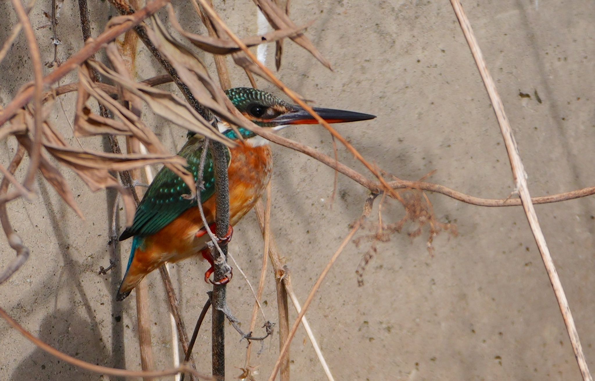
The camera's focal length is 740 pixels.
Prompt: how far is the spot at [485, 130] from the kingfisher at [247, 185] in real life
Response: About 0.127m

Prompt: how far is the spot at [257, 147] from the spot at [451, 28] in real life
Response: About 0.116m

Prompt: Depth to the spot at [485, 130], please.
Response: About 0.375m

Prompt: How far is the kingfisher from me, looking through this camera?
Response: About 0.338m

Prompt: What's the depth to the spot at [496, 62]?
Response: About 0.368m

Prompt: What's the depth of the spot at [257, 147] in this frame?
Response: About 0.350m

